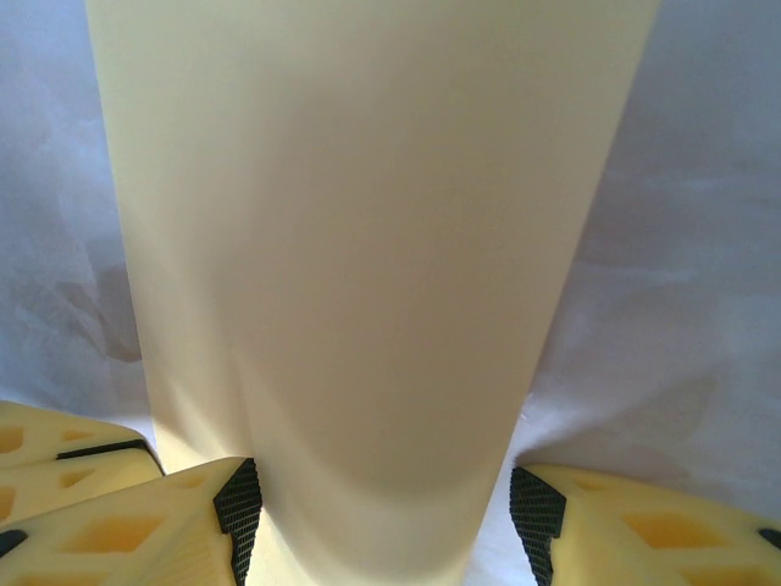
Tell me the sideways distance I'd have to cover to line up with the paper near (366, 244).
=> Left: 4 millimetres.
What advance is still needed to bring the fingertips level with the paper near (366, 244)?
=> 5 millimetres.
